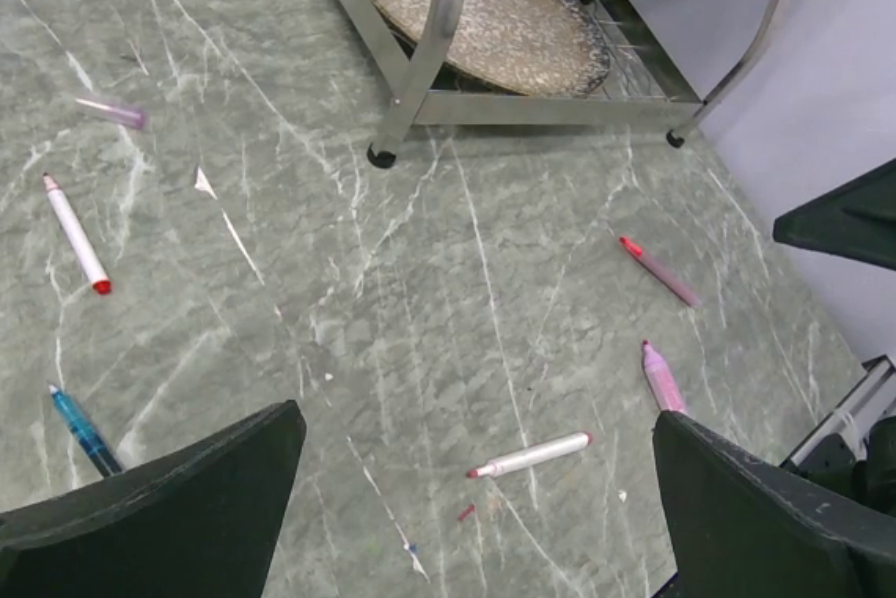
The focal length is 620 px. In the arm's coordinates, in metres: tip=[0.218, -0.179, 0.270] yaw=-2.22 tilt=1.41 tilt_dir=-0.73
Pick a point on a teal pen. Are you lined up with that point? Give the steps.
Teal pen: at (79, 428)
Spot straight below the gripper: (279, 574)
Offset right in the image ~ -0.118 m
Offset up in the image ~ 0.061 m
Image right, in the arm's axes = (cos(yaw), sin(yaw)) = (cos(-2.22), sin(-2.22)) = (-0.605, -0.797)
Image up, in the arm's axes = (-sin(yaw), cos(yaw)) = (0.797, -0.605)
Move = offset right * image right + offset up * image up = -0.118 * (-0.605, -0.797) + 0.061 * (0.797, -0.605) = (0.120, 0.057) m
Target = tip + move = (0.218, -0.179) + (0.120, 0.057) = (0.338, -0.122) m
Distance to move = sqrt(0.120**2 + 0.057**2) = 0.133 m
Lined up (within 0.02 m)? 0.133 >= 0.02, so no
